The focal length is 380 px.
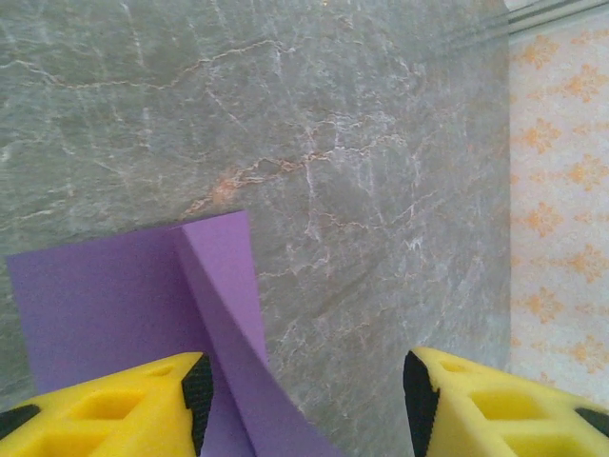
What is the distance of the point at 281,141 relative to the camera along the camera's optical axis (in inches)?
7.90

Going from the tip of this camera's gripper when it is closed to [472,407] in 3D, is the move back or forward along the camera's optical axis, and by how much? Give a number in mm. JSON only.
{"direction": "back", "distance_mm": 30}

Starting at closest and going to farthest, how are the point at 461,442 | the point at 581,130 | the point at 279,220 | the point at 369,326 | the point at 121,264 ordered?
the point at 461,442 → the point at 121,264 → the point at 279,220 → the point at 369,326 → the point at 581,130

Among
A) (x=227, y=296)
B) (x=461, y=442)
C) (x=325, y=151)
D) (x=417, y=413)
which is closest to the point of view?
(x=461, y=442)

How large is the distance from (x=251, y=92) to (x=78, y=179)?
93mm

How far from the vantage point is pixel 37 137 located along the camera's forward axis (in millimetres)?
118

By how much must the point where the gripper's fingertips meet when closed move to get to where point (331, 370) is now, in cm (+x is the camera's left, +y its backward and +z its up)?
(-1.9, -13.9, -5.3)

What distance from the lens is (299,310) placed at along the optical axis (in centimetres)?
21.0

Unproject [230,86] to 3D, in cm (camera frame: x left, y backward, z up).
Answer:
(3.2, -17.5, 6.7)

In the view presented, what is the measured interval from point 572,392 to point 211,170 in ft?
2.270

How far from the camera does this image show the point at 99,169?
0.431ft

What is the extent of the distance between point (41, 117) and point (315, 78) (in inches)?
5.86

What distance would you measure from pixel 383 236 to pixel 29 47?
0.230 meters

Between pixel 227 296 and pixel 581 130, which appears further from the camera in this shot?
pixel 581 130

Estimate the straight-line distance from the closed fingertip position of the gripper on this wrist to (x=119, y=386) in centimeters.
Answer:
4.2

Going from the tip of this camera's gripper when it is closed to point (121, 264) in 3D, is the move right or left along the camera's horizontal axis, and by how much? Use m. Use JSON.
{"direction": "left", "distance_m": 0.066}

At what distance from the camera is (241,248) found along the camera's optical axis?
178 millimetres

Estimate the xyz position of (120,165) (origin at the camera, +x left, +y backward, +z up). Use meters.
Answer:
(0.066, -0.137, 0.024)

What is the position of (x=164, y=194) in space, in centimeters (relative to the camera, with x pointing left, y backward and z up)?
(5.4, -15.0, 1.4)

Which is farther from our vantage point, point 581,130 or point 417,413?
point 581,130

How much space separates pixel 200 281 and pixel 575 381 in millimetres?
675

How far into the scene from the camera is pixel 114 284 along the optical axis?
0.133 meters

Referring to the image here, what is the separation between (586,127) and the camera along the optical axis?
57.8cm

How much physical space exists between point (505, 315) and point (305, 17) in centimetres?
53.0

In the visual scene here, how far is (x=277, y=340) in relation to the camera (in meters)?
0.197

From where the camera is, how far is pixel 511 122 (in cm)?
64.3

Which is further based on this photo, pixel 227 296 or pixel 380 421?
pixel 380 421
